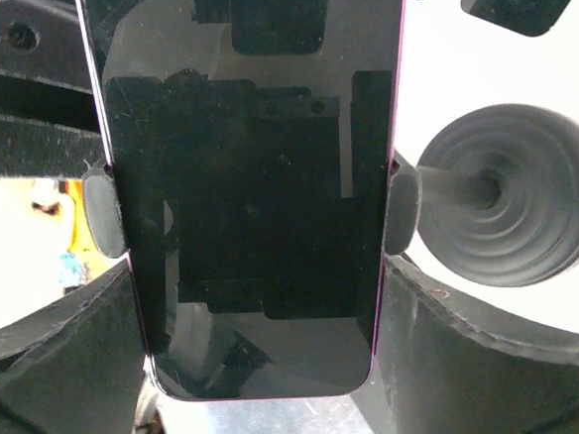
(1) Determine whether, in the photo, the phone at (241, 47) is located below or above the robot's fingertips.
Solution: above
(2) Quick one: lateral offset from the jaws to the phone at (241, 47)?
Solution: 4 mm to the left
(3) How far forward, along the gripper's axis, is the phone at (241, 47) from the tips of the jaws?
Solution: 14 mm
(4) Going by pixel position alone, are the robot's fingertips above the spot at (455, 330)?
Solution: yes
